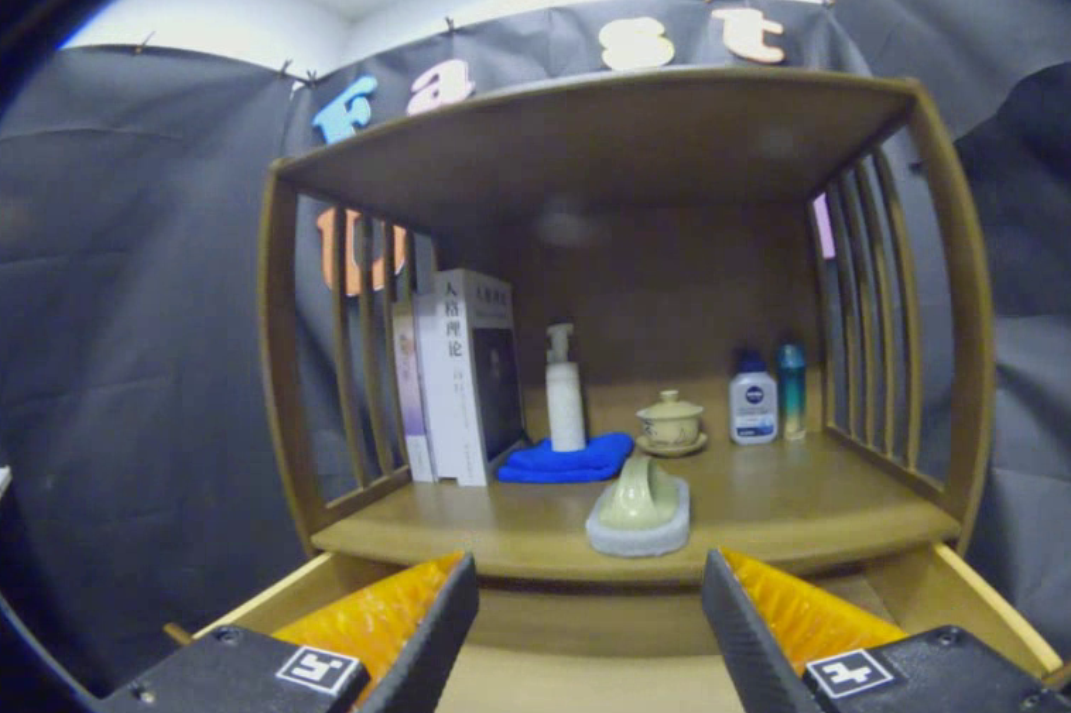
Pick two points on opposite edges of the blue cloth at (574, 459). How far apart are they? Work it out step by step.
Real size ≈ 14.5 cm
Endpoints: (501, 467), (629, 454)
Apparent size = sqrt((629 - 501)^2 + (467 - 454)^2) = 129 px
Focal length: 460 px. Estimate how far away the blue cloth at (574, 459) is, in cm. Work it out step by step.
Depth = focal length * real size / apparent size = 460 * 14.5 / 129 = 51.7 cm
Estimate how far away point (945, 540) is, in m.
0.24
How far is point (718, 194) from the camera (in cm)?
51.1
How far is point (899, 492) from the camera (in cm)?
32.8
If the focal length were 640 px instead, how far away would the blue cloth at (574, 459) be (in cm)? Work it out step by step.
Depth = focal length * real size / apparent size = 640 * 14.5 / 129 = 71.9 cm
